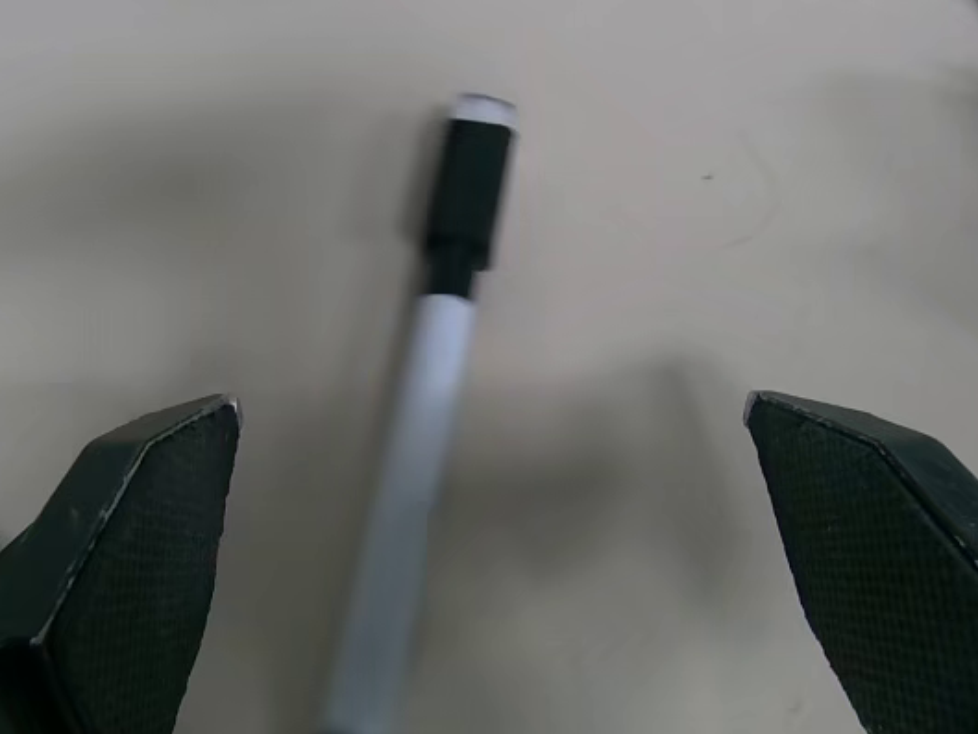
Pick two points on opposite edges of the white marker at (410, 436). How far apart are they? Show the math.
Actual size ~ 1.1 cm
Edge pixels: (383, 431), (450, 444)
Size in pixels = sqrt((450 - 383)**2 + (444 - 431)**2) = 68 px
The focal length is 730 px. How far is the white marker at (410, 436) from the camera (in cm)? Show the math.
Depth = focal length * actual size / size in pixels = 730 * 1.1 / 68 = 11.8 cm
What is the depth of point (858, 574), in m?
0.08
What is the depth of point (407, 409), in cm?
11.3
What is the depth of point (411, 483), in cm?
10.9
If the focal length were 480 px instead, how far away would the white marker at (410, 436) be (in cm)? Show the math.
Depth = focal length * actual size / size in pixels = 480 * 1.1 / 68 = 7.8 cm
